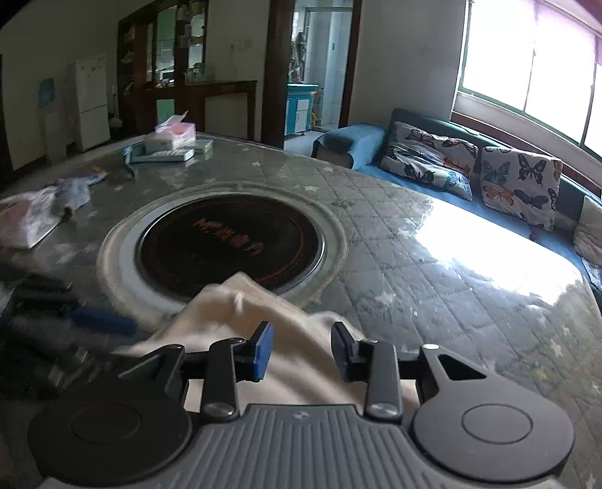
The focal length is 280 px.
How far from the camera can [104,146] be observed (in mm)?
2986

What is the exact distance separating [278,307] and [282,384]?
66 millimetres

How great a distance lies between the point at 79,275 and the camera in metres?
0.254

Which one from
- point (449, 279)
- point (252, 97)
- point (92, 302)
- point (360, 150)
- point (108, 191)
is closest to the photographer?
point (92, 302)

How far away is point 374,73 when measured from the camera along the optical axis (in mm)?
1695

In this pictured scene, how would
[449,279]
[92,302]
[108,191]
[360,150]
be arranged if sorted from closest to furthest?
[92,302], [449,279], [108,191], [360,150]

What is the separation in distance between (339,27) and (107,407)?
15.545ft

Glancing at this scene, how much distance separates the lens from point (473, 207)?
1353 mm

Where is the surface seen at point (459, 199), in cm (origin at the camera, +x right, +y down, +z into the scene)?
(90.4, -36.0, 139.4)

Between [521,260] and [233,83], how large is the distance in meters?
2.541

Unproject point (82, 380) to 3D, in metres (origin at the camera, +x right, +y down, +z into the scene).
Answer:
(-0.181, 0.097, 0.163)

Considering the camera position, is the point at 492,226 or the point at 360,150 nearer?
the point at 492,226

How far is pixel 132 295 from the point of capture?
24.7 cm

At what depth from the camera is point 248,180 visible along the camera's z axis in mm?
477

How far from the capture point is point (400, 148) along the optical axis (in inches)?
62.67

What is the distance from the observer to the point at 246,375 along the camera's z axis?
95mm

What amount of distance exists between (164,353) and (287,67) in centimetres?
281.5

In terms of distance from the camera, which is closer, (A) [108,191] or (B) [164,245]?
(B) [164,245]

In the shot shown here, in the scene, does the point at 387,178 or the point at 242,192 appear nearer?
the point at 242,192

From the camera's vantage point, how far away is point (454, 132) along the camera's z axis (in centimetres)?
153.7

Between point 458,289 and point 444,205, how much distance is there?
0.247m

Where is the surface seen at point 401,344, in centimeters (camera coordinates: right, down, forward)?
(8.9, 7.3, 23.0)

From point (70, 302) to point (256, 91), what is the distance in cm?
260.5
